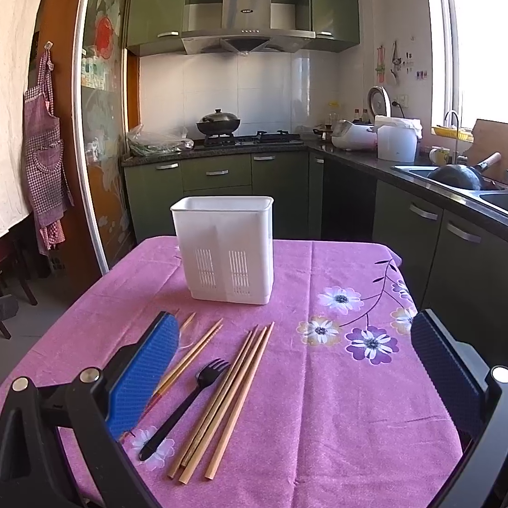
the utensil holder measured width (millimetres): 141
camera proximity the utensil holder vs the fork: fork
